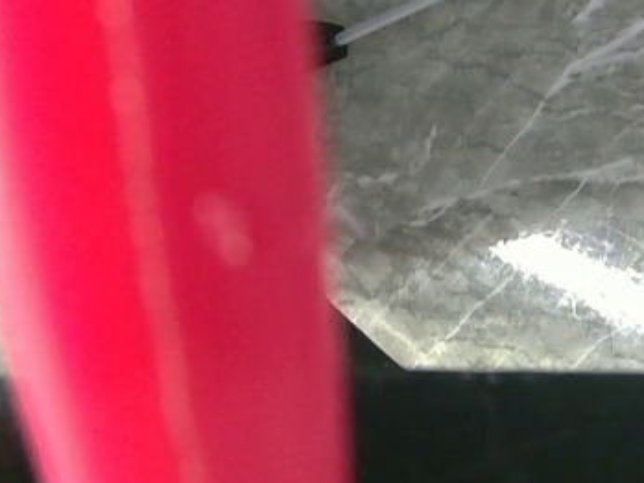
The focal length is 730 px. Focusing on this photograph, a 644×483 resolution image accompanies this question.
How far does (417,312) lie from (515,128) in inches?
3.06

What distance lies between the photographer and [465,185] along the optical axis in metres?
0.25

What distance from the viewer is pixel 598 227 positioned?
225mm

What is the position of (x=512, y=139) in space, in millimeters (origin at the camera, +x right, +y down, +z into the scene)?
(62, -34, 239)

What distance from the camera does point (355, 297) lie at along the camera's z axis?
0.957 ft

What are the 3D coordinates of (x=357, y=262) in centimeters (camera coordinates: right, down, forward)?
(1.3, 0.8, 28.9)

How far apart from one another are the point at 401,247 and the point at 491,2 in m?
0.09

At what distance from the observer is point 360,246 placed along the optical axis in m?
0.29

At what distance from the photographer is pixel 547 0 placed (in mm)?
223

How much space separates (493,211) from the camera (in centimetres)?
24.7

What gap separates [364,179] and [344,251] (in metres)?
0.03

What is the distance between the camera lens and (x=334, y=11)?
0.910ft

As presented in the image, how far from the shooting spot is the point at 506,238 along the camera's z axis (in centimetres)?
24.6

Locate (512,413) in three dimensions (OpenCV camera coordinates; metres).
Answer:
(0.010, 0.009, 0.041)

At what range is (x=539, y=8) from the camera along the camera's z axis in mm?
225
